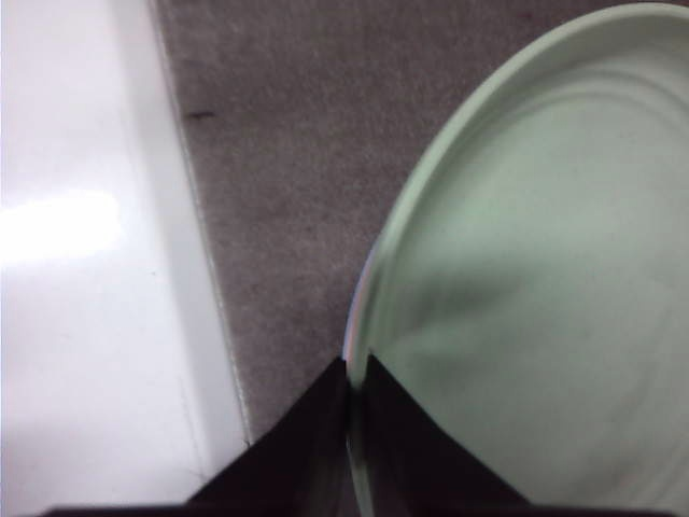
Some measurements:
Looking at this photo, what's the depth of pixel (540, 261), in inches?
5.5 in

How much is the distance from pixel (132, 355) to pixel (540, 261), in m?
0.137 m

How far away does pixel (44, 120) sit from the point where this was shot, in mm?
165 mm

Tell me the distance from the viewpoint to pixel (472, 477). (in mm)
71 mm

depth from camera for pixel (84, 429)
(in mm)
164 mm

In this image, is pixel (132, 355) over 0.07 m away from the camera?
Yes

